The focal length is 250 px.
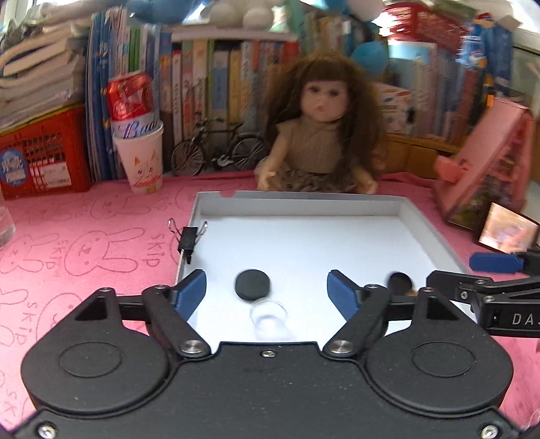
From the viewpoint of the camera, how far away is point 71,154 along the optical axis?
31.3cm

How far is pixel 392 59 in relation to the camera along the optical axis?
0.425 m

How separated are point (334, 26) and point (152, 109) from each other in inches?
14.32

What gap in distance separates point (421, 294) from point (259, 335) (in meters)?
0.140

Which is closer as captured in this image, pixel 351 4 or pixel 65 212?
pixel 65 212

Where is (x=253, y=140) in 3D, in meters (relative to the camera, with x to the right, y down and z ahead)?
(-0.026, -0.125, 0.421)

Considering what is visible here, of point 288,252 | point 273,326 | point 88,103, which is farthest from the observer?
point 88,103

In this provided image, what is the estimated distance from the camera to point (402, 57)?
405 mm

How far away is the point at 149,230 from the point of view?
0.286 meters

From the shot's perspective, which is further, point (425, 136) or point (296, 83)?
point (425, 136)

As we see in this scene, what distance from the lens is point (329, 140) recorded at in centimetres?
34.8

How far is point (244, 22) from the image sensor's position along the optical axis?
1.099 ft

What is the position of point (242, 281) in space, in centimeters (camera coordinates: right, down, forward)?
(-2.3, 6.2, 22.3)

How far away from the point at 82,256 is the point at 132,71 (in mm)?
286

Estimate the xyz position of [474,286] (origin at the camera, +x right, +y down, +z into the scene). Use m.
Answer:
(0.123, 0.044, 0.109)

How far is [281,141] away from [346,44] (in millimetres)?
258

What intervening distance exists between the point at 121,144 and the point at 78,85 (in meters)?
0.143

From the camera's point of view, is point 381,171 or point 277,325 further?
point 381,171

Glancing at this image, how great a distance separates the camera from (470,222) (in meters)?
0.336

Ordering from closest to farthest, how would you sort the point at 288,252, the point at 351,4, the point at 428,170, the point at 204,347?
the point at 204,347 → the point at 288,252 → the point at 351,4 → the point at 428,170

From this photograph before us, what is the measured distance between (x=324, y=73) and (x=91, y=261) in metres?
0.365

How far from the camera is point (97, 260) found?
0.231m

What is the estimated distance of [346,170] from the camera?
0.365 metres
